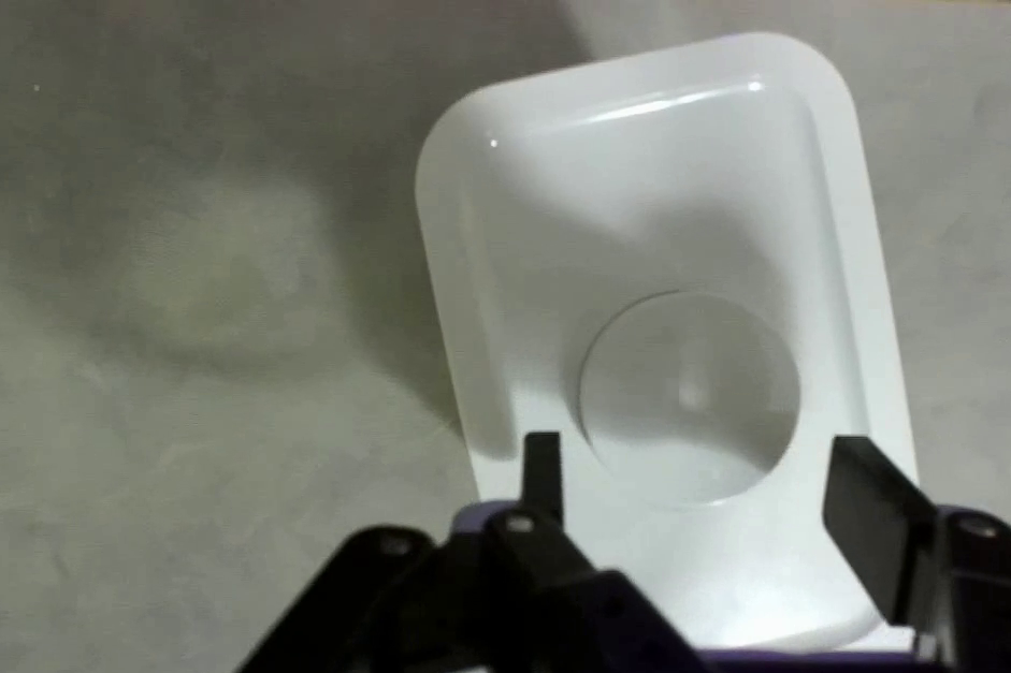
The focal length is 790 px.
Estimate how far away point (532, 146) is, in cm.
18.4
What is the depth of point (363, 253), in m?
0.340
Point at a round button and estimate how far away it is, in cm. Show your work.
Position in the image: (690, 398)
Opposite edges: (578, 398), (799, 398)
Apparent size = 799 - 578 = 221 px
True size ≈ 5.2 cm
Distance = focal length · true size / apparent size = 790 · 5.2 / 221 = 18.6 cm
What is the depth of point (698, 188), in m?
0.188
